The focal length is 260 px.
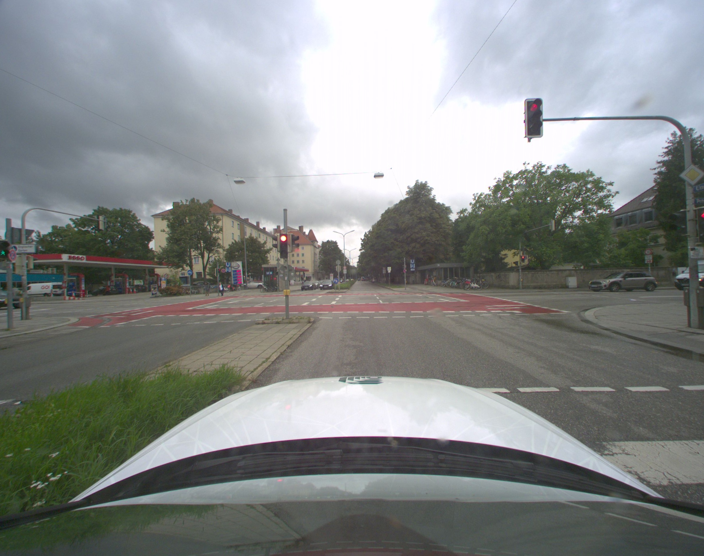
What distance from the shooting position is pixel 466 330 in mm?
7512

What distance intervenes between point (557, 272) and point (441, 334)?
2629 cm

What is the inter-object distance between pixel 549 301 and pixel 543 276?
14319 millimetres

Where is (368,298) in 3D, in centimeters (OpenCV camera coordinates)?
(86, 162, 1942)

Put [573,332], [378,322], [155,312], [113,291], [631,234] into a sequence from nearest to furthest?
[573,332], [378,322], [155,312], [631,234], [113,291]

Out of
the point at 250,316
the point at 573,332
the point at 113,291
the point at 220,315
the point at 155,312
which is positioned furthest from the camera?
the point at 113,291

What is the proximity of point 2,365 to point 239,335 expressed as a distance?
459 cm

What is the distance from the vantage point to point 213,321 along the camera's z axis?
34.1 feet

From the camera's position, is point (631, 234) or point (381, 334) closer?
point (381, 334)

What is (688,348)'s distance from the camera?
17.4 ft

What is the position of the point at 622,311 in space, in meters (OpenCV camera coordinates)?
(10.07, 1.30, 9.97)

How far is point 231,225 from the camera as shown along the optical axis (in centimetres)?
6058

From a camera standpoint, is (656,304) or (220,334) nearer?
(220,334)

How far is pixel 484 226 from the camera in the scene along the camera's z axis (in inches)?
1001

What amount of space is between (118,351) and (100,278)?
74.2m

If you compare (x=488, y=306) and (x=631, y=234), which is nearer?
(x=488, y=306)

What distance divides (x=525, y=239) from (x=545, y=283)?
4.78 meters

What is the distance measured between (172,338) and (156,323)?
4.44m

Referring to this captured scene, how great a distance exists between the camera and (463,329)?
7685mm

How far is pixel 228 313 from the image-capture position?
12938 millimetres

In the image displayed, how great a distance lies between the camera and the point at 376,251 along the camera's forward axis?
167 feet

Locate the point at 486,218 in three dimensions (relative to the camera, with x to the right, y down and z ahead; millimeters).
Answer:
(12755, -5650, 25960)

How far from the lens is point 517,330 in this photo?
24.1 ft
